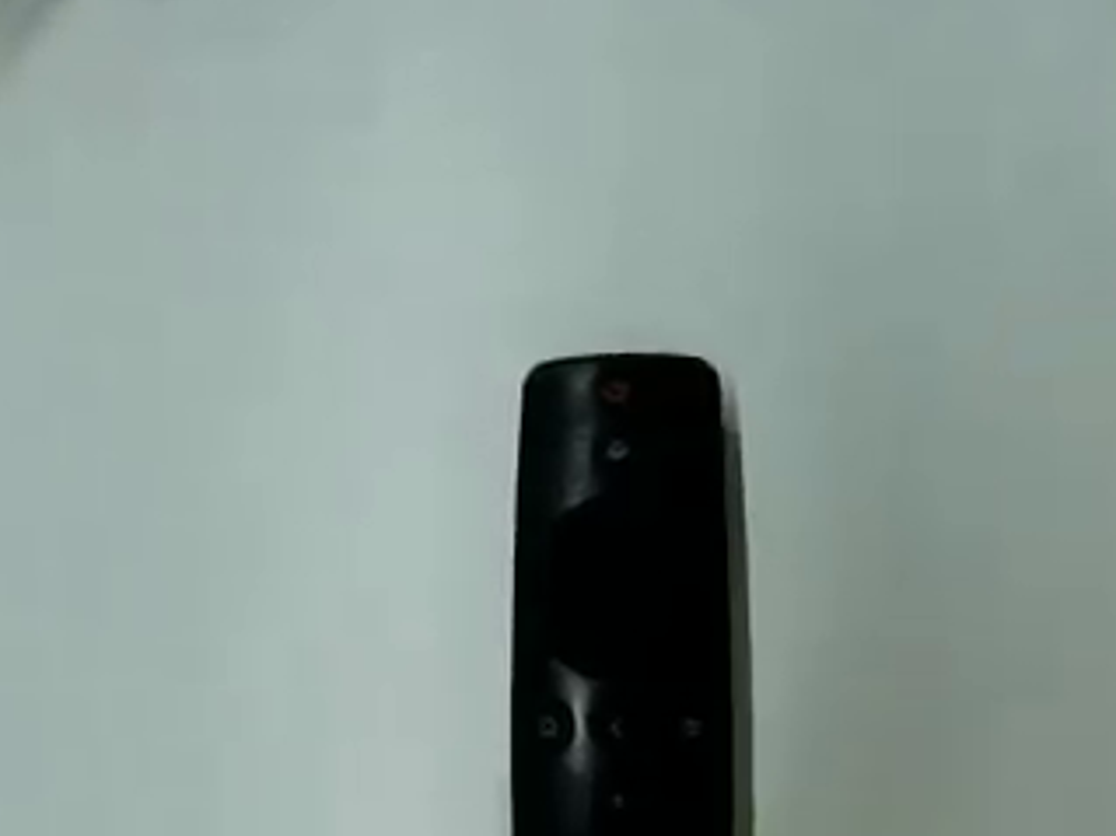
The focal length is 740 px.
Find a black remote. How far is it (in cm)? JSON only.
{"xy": [620, 687], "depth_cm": 11.2}
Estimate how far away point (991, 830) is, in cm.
12.3
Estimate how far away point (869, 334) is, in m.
0.150
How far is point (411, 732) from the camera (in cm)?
13.2
